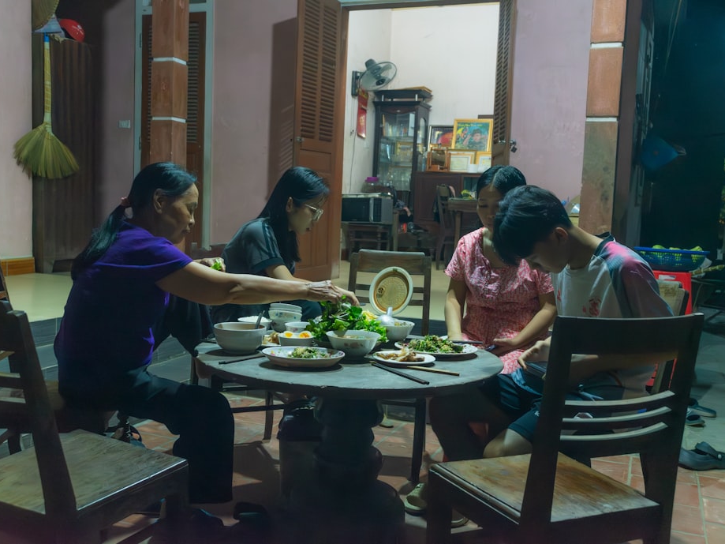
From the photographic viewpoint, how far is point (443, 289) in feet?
21.9

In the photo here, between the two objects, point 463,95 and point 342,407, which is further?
point 463,95

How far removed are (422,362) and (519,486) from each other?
0.45 m

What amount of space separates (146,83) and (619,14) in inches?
194

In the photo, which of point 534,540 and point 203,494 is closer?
point 534,540

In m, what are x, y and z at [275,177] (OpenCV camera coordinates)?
(-0.91, -1.00, 6.90)

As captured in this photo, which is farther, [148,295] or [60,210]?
[60,210]

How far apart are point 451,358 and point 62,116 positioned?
6.10 m

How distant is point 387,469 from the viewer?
278 cm

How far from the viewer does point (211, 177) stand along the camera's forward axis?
7.05 meters

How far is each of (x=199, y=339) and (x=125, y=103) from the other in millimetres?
5694

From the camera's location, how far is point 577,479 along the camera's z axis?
1.59m

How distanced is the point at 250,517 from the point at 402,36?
10401 mm

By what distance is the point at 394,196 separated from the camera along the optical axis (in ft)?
33.1

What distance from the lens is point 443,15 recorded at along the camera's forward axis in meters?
11.0

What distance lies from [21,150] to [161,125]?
6.84 ft

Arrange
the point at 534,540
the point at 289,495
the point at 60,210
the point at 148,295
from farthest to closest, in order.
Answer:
the point at 60,210, the point at 289,495, the point at 148,295, the point at 534,540

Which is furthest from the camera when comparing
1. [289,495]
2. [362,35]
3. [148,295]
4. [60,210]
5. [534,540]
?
[362,35]

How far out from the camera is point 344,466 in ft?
6.77

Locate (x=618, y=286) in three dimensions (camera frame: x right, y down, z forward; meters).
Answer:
(0.70, 0.04, 1.80)

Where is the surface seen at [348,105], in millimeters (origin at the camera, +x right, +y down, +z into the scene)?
(-212, -2481, 9765)

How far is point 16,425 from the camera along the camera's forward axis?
1898mm

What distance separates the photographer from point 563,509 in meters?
1.42
